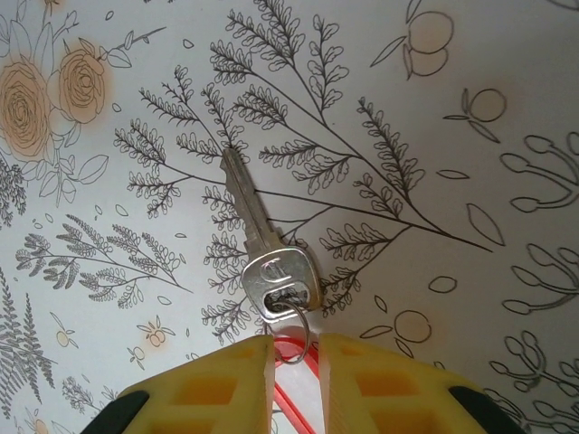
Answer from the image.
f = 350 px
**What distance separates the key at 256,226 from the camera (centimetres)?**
About 10.5 centimetres.

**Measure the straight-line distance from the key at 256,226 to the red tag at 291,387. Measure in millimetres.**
About 50 millimetres.

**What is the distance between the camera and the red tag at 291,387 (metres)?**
About 0.107 metres.

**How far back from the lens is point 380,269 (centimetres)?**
About 9.1 centimetres.

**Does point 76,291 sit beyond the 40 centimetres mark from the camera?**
No.

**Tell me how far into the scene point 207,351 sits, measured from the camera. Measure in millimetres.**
About 123 millimetres.

